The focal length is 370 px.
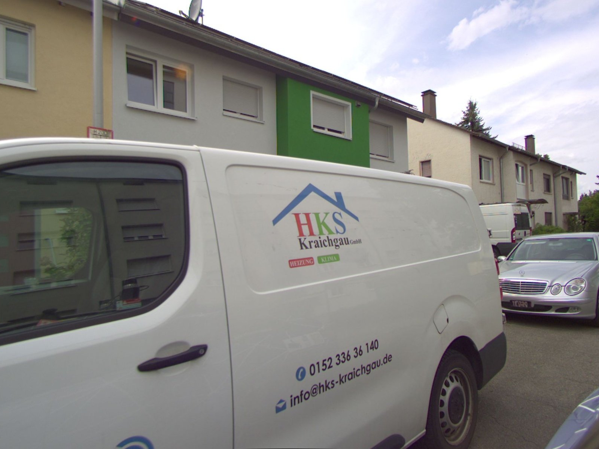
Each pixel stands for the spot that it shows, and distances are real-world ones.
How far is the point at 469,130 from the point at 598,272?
611 inches

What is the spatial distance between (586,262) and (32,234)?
24.8ft

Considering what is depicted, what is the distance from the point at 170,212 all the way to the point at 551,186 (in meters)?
33.2

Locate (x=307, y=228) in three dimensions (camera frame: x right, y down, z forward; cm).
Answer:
(4, 2, 205)

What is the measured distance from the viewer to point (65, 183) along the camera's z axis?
3.97ft

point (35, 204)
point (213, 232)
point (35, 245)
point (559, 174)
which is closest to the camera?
point (35, 204)

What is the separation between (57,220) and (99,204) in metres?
0.15

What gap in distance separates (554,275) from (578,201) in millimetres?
33211

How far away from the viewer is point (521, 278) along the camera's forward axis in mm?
6247

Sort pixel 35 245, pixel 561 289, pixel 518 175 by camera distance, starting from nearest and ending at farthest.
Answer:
1. pixel 35 245
2. pixel 561 289
3. pixel 518 175

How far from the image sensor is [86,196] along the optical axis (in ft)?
3.81

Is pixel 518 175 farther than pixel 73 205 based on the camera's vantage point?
Yes

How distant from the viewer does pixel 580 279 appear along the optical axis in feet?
19.0

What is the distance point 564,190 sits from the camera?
28560mm

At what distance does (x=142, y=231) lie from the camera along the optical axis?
1.33 metres

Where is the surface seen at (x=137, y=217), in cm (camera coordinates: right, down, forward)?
(-57, -2, 129)

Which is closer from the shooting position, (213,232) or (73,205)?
(73,205)

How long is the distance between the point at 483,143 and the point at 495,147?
180cm

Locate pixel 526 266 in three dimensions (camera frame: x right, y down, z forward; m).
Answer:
(3.85, 0.68, 6.41)

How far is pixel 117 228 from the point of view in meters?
1.23

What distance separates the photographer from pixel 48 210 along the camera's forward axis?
1135 millimetres

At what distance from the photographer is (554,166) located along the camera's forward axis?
28.5 m

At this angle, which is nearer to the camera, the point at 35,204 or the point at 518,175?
the point at 35,204
